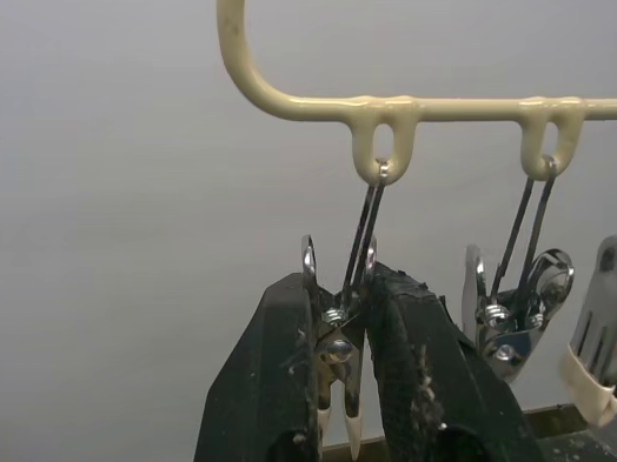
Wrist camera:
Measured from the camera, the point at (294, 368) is 66 millimeters away.
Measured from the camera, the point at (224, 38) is 82 millimeters away.
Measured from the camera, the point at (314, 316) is 90 millimeters away.
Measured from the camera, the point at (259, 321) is 77 millimeters away.
